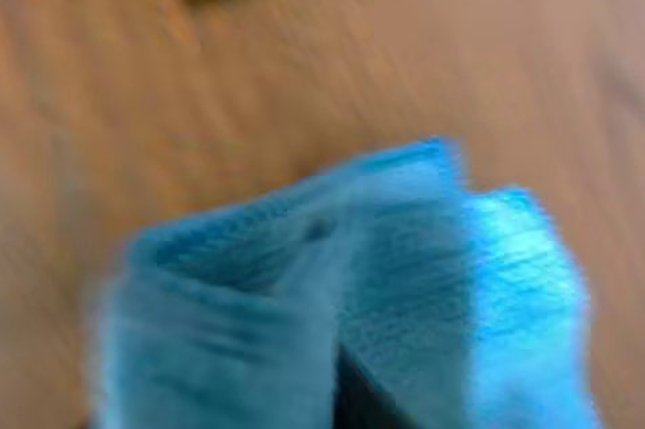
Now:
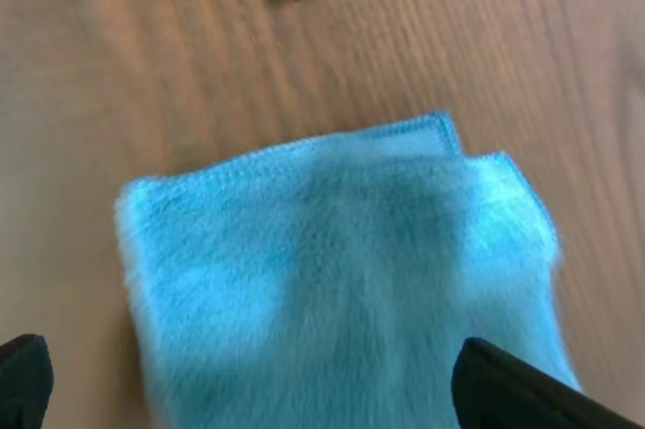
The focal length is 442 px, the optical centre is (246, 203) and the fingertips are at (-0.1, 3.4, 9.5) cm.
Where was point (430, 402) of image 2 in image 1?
out of view
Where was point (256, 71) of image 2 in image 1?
[177, 91]
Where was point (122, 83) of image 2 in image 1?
out of view
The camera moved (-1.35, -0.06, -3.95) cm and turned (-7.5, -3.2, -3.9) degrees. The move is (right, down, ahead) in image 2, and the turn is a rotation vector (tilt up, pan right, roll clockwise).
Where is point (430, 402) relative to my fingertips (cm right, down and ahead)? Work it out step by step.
Match in image 1: out of view, so can't triangulate
Depth ~ 16.6 cm
Right of the camera ~ 7.0 cm
Down from the camera ~ 7.6 cm
From the fingertips = (right, down, depth) - fingertips = (7.0, 7.6, 16.6) - (-0.1, 3.4, 9.5) = (7.1, 4.2, 7.1) cm
Between the fingers? no
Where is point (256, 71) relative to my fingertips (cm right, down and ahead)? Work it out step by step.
Match in image 1: (177, 91)
Lens distortion: small
Without the rotation = (177, 91) rotated by (7.5, 3.2, 3.9) degrees = (210, 24)
Parallax in y = 24 - 71 = -47 px
Pixels from centre = 24 - 203 = -179 px
Depth = (focal length * move down - pixels from centre * move ahead) / parallax = (442 * (-0.06) - (-179) * (-3.95)) / (-47) = (-26.52 - 707.05) / (-47) = -733.57 / (-47) = 15.6 cm
Right of the camera = (x - centre x) * depth / focal length = (256 - 246) * 15.6 / 442 = 0.4 cm
Down from the camera = (y - centre y) * depth / focal length = (71 - 203) * 15.6 / 442 = -4.7 cm
From the fingertips = (right, down, depth) - fingertips = (0.4, -4.7, 15.6) - (-0.1, 3.4, 9.5) = (0.5, -8.1, 6.1) cm
Between the fingers? no
